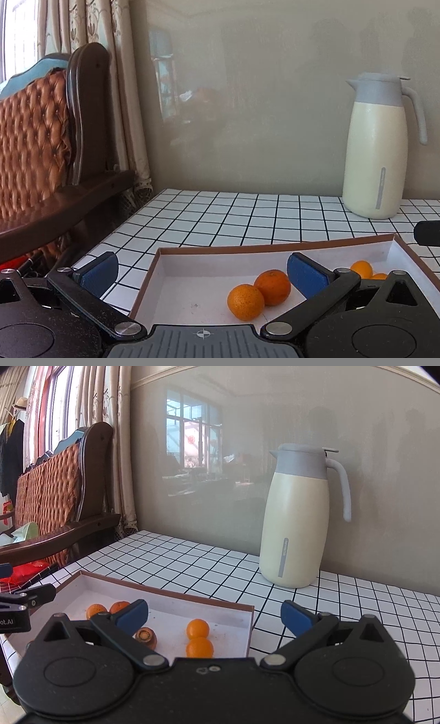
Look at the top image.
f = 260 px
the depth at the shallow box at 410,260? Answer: 10.0 inches
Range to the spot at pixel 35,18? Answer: 30.4 inches
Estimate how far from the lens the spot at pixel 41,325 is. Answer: 1.9 inches
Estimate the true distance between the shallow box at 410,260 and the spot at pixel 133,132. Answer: 25.4 inches
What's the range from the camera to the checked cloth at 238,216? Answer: 19.6 inches
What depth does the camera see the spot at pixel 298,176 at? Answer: 23.6 inches
